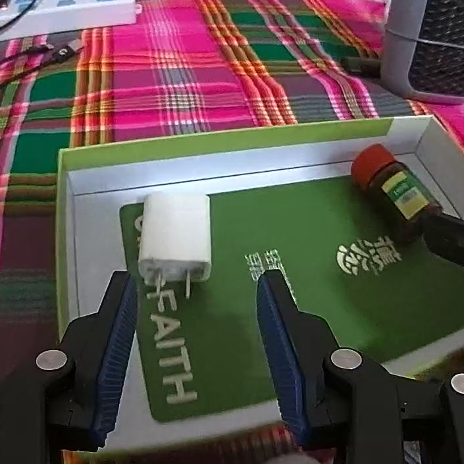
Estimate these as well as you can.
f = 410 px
1. Suppose a camera move to centre the white power strip is too large. Which side of centre will the white power strip end up on, right or left?
Right
2. If the white plug adapter were shoved straight toward the white power strip, which way would it slide in the camera's view, left or right?
Left
3. With focus locked on the white power strip, does the white plug adapter sit in front of the focus or behind the focus?
In front of the focus
4. On a slide of this picture viewed from its printed side, which way from the white plug adapter is the red cap seen at [373, 164], right or left?
Right
5. Which side of centre would the red cap seen at [373, 164] appear on in a copy of this photo wrongly mirrored left-to-right twice, left or right?
Right
